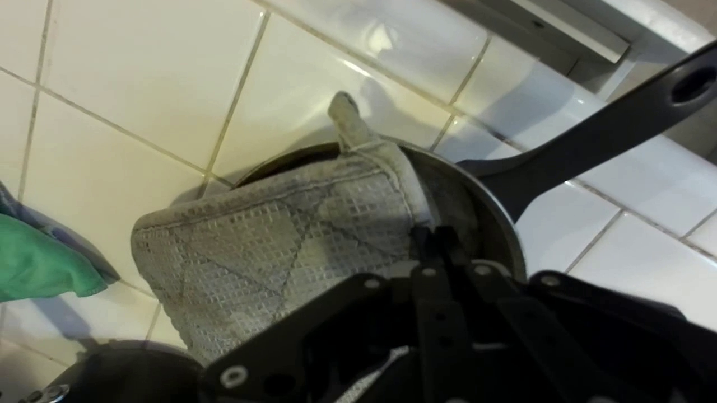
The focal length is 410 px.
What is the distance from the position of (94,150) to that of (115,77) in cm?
5.1

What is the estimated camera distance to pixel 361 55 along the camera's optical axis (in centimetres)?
22.3

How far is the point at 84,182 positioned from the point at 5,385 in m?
0.246

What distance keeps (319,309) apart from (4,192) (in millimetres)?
293

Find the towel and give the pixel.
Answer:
(269,252)

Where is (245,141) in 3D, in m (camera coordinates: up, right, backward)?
(0.038, -0.070, -0.249)

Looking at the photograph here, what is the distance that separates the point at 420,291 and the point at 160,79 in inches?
8.14

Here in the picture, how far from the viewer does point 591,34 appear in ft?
0.970

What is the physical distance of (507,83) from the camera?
220 millimetres

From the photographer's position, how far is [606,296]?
0.113 meters

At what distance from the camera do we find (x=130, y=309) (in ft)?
1.023

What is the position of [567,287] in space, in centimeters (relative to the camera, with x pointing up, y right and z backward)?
(-2.4, 5.8, -11.7)

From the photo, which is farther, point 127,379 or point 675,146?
point 127,379

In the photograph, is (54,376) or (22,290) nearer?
(22,290)

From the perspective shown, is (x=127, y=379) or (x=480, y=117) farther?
(x=127, y=379)

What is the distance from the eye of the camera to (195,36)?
0.749ft

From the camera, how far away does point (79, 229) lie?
288 millimetres

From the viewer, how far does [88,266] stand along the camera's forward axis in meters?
0.282
